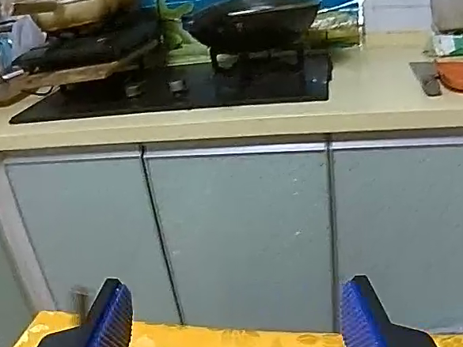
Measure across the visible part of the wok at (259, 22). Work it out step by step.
Real size ≈ 27.9 cm
Opposite edges: (189, 31), (315, 15)
Apparent size = √((315 - 189)² + (31 - 15)²) = 127 px
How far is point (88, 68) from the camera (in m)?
1.041
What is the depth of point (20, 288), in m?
1.210
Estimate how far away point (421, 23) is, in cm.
126.5
